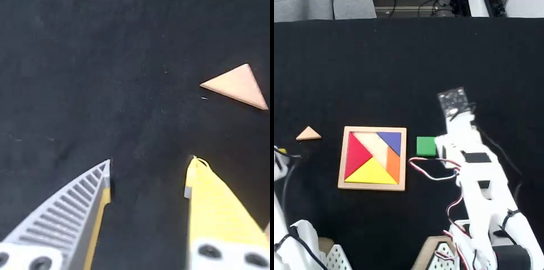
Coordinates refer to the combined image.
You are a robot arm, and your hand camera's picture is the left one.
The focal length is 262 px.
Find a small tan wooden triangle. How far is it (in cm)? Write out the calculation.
Pixel: (236, 85)
Opposite edges: (233, 99), (246, 64)
Apparent size = √((246 − 233)² + (99 − 64)²) = 37 px
Physical size ≈ 2.5 cm
Distance = focal length × physical size / apparent size = 262 × 2.5 / 37 = 17.7 cm
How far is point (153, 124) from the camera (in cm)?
18.4
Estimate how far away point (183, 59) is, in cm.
18.4
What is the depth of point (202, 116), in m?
0.18
